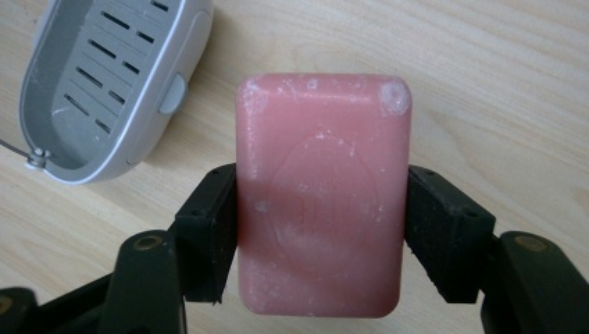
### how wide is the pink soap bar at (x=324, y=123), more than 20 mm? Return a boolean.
true

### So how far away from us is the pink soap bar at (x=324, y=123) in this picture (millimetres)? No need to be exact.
80 mm

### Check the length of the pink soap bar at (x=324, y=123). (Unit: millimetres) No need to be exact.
68 mm

